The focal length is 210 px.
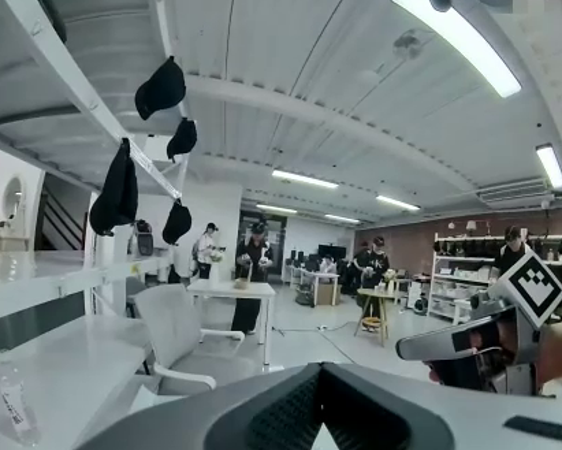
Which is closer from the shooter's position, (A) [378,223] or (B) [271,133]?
(B) [271,133]

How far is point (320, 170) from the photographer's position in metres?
3.967

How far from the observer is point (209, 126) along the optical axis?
3.015 meters

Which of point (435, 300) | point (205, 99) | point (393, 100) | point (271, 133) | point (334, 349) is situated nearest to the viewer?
point (393, 100)

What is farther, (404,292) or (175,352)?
(404,292)

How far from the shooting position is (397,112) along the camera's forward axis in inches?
81.21

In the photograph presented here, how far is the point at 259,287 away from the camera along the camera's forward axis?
81.45 inches

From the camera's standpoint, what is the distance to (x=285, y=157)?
3729 mm

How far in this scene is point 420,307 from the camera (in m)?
3.774

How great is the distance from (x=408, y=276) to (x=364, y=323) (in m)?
2.740

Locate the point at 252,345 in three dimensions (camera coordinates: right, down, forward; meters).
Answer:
(-0.380, 1.406, 2.199)

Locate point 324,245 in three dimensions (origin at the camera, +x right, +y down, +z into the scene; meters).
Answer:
(1.019, 0.473, 4.724)

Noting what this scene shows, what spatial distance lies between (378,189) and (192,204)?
163.50 inches

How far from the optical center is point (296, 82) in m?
2.019

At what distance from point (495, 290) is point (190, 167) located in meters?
4.727

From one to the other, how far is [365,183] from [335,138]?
5.505ft

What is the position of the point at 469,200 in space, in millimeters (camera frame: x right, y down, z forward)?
(3838, -662, 3235)

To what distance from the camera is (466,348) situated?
12.6cm

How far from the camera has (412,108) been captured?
1.905 m

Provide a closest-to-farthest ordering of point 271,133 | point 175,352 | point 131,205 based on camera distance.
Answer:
point 131,205 → point 175,352 → point 271,133

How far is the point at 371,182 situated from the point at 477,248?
2523mm

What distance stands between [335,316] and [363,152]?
9.588 feet
